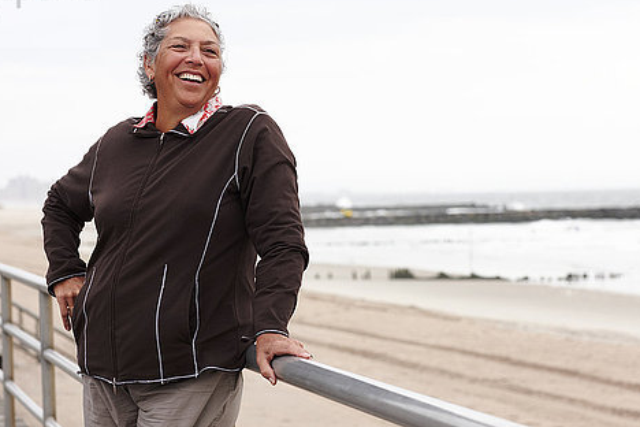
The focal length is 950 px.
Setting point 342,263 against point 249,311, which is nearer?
point 249,311

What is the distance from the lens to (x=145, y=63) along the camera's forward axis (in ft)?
6.65

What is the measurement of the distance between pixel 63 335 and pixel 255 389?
125 inches

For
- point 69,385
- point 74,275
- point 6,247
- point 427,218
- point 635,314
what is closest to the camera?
point 74,275

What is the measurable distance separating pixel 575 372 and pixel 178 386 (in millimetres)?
8045

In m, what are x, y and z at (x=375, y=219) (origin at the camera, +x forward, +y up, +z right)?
(56.66, -0.37, 3.30)

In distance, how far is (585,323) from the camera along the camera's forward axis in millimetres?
13070

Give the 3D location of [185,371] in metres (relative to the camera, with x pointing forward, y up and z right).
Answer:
(1.80, -0.30, -0.26)

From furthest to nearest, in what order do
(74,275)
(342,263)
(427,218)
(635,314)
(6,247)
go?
(427,218) > (6,247) > (342,263) > (635,314) > (74,275)

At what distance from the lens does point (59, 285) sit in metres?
2.21

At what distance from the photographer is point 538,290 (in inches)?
680

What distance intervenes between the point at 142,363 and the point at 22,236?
138ft

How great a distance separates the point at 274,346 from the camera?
5.50ft

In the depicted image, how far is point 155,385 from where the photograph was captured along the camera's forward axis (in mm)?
1849

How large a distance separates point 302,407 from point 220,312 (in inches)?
225

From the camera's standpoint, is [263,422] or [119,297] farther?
[263,422]

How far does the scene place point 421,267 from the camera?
77.6 ft

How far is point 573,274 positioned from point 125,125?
19.8 metres

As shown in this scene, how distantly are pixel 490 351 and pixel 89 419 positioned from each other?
8.89 metres

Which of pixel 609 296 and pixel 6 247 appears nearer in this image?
pixel 609 296

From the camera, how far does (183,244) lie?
179 cm

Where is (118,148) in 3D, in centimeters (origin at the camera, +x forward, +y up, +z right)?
(200, 14, -43)

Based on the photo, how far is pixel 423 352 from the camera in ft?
34.3
